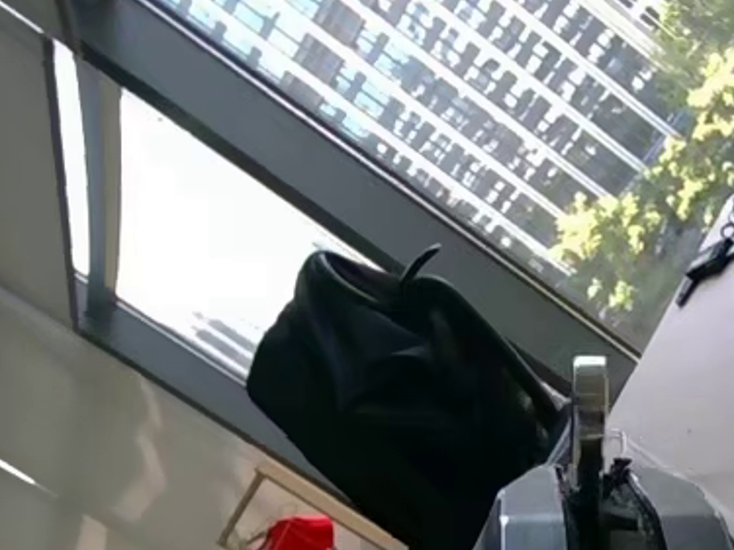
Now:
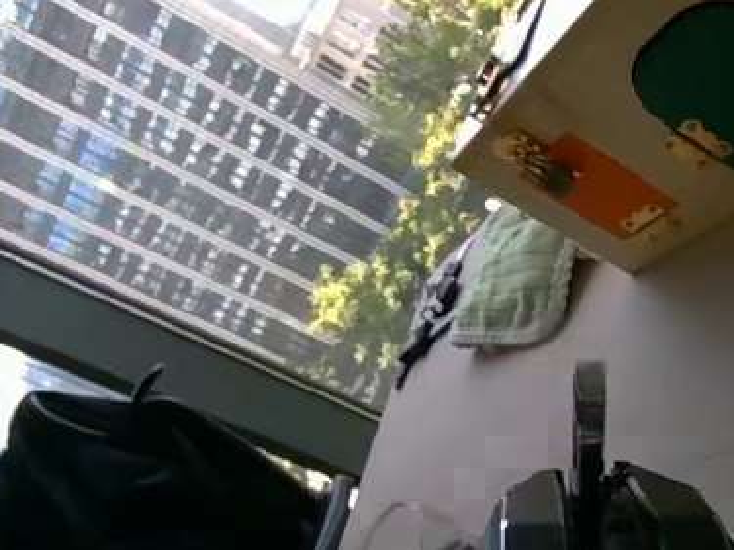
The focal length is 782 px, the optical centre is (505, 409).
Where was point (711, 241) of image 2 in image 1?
out of view
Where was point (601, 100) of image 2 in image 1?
out of view
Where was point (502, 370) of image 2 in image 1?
out of view
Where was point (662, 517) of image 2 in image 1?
on the gripper
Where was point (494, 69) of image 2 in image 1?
out of view
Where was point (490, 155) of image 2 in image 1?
out of view
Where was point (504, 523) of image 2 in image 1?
on the gripper
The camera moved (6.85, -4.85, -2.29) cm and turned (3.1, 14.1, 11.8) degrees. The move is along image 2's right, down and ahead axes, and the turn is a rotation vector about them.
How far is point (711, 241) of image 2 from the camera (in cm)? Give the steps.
In image 1: out of view, so can't triangulate
Depth by eye ~ 40.1 cm
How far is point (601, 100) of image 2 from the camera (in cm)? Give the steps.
In image 1: out of view, so can't triangulate
Depth by eye ~ 34.0 cm
